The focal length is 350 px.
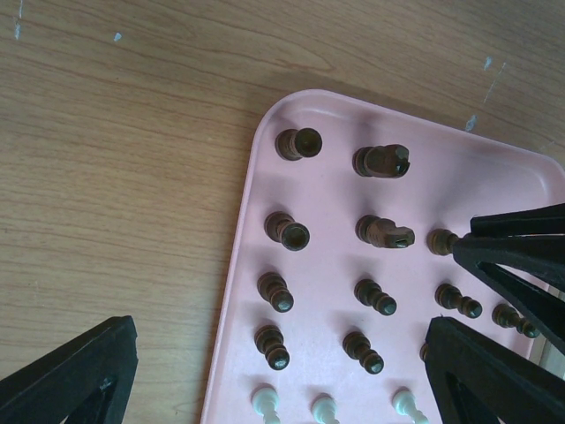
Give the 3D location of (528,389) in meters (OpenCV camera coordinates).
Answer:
(0.042, 0.029, 0.057)

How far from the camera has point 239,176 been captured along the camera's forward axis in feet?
0.604

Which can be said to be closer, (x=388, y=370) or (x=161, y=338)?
(x=161, y=338)

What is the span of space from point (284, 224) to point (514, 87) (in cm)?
18.2

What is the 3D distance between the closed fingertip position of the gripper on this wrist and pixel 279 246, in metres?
0.099

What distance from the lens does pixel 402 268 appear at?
0.216m

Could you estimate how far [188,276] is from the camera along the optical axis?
0.185 metres

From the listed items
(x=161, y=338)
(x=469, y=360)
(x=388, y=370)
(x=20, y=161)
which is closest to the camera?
(x=469, y=360)

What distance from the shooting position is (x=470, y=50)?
0.210 meters

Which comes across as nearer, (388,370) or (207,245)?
(207,245)

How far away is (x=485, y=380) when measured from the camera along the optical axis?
6.9 centimetres

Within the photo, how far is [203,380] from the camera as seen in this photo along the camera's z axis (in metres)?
0.195

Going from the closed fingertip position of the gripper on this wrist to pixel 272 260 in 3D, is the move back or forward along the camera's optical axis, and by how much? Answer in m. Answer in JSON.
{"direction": "forward", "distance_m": 0.098}

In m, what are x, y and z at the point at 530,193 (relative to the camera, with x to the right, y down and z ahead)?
(0.173, -0.014, 0.235)

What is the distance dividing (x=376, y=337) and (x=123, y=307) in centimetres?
15.2

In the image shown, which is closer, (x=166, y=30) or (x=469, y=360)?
(x=469, y=360)

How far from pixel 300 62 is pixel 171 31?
0.066 meters

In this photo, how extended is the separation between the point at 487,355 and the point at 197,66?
0.545ft

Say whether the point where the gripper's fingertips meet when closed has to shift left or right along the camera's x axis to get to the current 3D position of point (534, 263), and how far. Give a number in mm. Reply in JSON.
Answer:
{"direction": "right", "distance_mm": 107}

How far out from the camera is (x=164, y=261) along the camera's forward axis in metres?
0.180

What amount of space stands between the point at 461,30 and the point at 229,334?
0.738 ft

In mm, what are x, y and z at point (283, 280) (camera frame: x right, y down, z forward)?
(3, 37, 194)

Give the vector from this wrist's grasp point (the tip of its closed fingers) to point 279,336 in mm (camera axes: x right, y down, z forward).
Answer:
(-1, 35, 98)

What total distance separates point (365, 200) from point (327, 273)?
0.159 ft

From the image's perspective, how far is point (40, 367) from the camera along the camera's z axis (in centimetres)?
6.4

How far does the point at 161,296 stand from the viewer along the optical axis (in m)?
0.182

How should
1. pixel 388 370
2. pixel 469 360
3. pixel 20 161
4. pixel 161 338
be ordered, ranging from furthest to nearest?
pixel 388 370 → pixel 161 338 → pixel 20 161 → pixel 469 360
